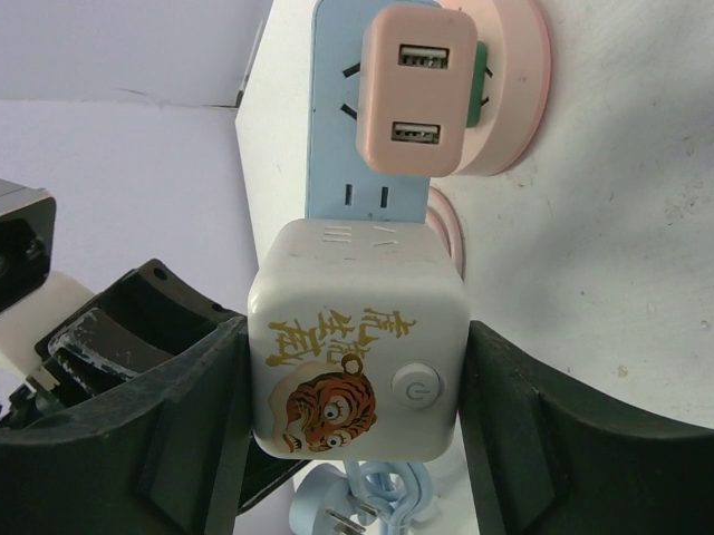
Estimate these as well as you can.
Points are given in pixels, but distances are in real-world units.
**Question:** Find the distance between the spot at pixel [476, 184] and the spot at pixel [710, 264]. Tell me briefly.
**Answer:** Close to 140 millimeters.

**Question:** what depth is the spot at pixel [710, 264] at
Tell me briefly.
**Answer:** Roughly 176 millimeters from the viewpoint.

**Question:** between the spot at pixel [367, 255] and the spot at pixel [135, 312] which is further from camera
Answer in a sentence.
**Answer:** The spot at pixel [135, 312] is further away.

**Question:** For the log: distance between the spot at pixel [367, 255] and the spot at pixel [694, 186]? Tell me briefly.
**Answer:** Close to 134 millimeters.

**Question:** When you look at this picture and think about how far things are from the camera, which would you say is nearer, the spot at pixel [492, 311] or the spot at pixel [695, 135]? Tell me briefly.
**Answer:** The spot at pixel [695, 135], it seems.

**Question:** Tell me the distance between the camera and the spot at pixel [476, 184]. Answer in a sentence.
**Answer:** It's 294 millimeters away.

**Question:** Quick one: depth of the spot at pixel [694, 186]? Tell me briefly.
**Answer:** Looks like 178 millimeters.

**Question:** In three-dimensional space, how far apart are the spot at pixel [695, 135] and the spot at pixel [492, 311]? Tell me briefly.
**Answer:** ~144 millimeters

